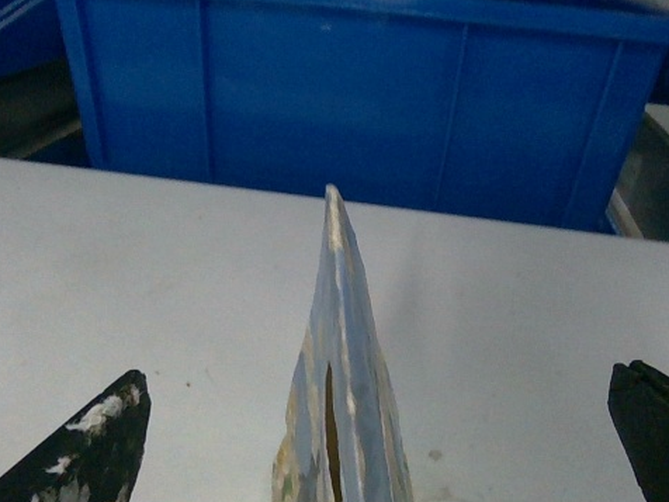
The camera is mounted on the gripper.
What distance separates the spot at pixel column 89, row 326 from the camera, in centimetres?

31.5 cm

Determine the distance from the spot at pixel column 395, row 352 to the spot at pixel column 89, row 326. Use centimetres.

17.1 cm

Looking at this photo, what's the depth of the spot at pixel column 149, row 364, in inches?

11.6 in

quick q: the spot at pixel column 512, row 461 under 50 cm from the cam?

yes

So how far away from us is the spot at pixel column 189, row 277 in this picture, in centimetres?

34.7 cm

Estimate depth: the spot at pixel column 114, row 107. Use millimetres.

470 mm

